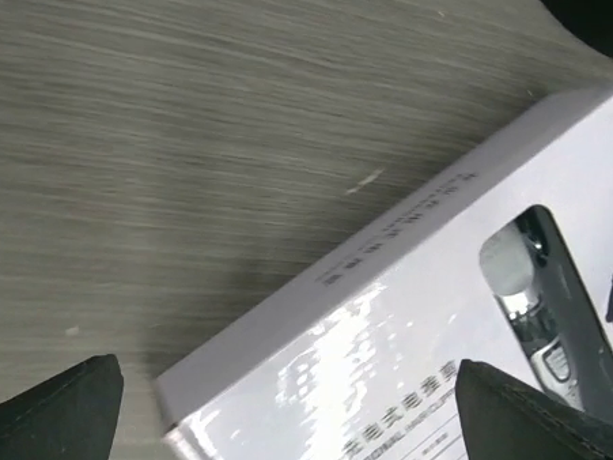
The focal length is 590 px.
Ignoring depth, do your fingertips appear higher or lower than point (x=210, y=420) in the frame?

Higher.

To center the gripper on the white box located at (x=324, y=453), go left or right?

Right.

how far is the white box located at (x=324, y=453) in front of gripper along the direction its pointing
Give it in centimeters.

Approx. 2.7 centimeters.

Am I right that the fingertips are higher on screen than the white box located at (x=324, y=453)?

Yes.

